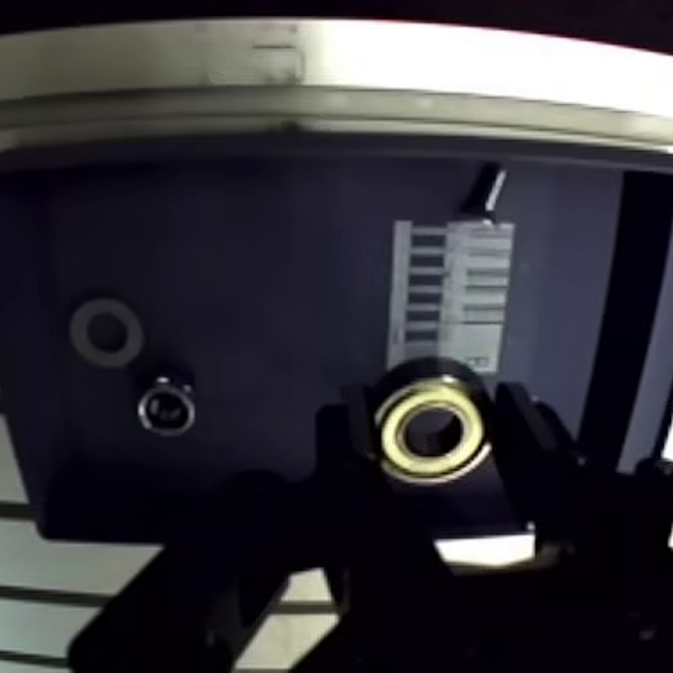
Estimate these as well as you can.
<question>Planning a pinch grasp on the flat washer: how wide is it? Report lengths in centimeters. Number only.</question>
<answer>2.3</answer>
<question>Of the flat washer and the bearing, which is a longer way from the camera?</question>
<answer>flat washer</answer>
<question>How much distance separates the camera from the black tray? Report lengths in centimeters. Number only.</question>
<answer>19.5</answer>
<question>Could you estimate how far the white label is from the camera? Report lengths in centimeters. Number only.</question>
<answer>20.4</answer>
